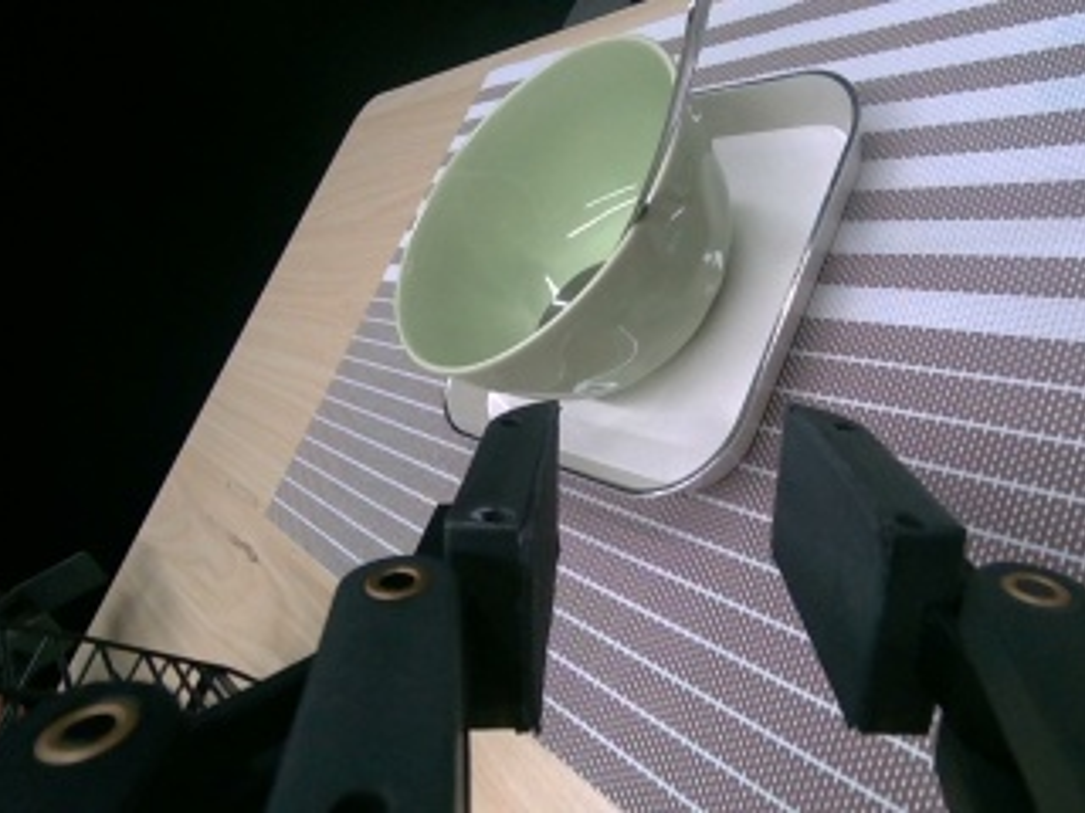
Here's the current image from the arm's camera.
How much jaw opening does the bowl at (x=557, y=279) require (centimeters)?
I'd estimate 10.8 cm.
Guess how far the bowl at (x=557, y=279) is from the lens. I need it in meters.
The depth is 0.290 m.
